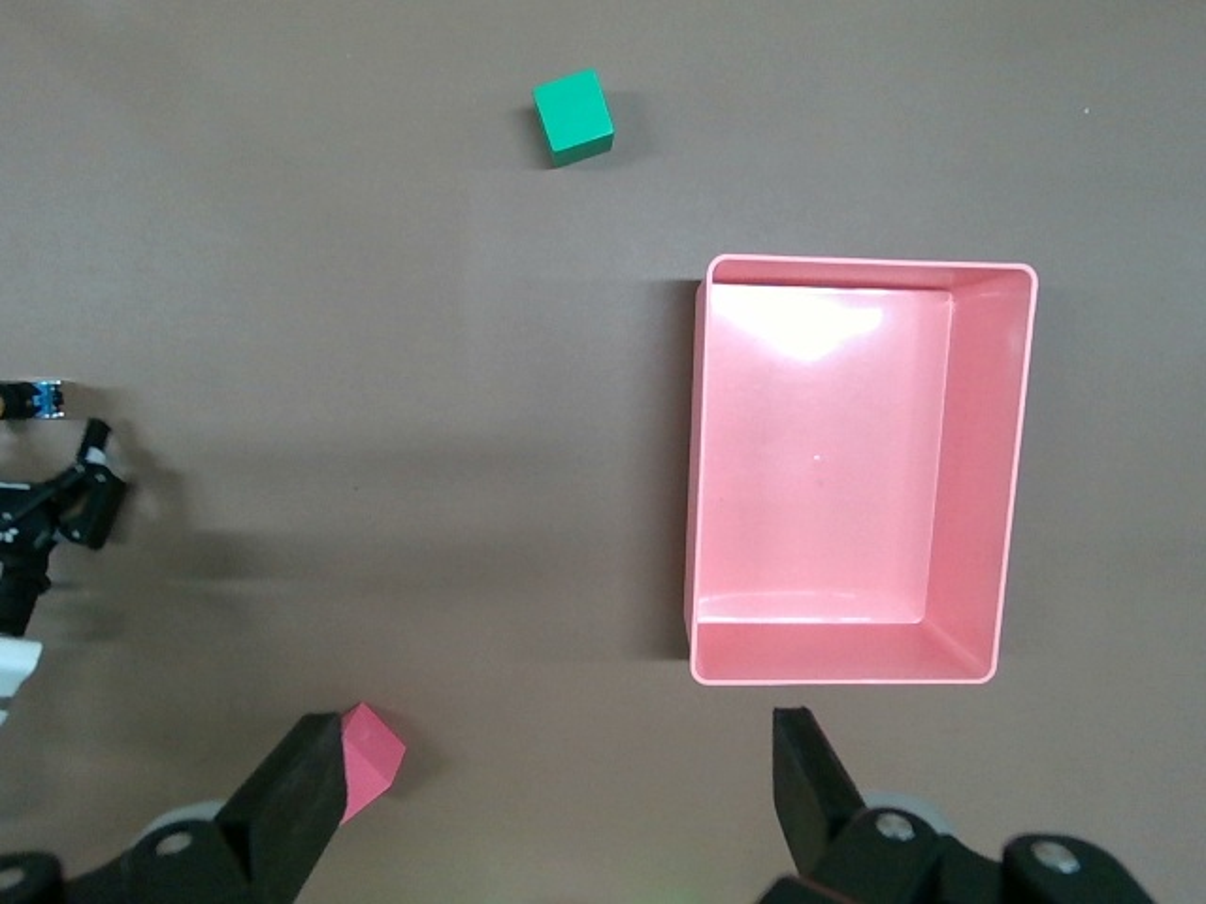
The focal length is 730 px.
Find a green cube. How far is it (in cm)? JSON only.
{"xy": [571, 117], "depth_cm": 54.0}
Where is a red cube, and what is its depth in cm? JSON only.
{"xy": [370, 754], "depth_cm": 61.1}
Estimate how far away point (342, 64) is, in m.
0.572
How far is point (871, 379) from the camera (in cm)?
62.4
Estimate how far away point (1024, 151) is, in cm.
59.8
